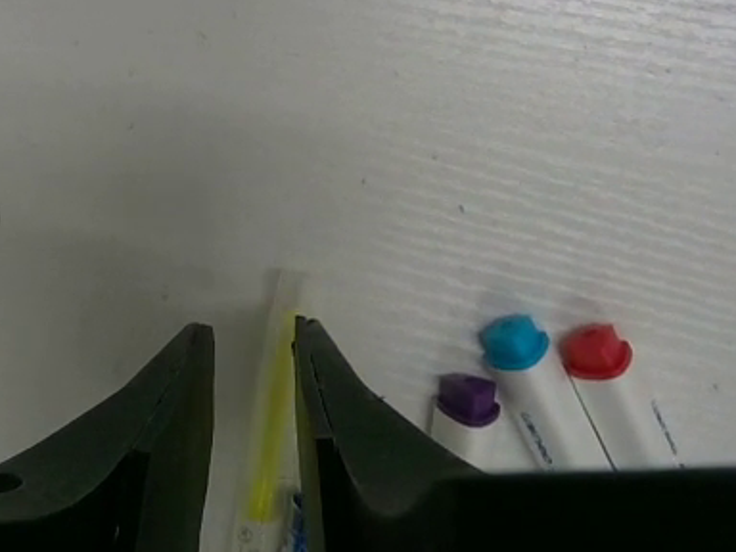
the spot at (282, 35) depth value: 5.7 in
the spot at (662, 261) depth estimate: 6.2 in
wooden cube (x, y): not visible
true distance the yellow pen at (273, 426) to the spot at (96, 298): 1.8 in
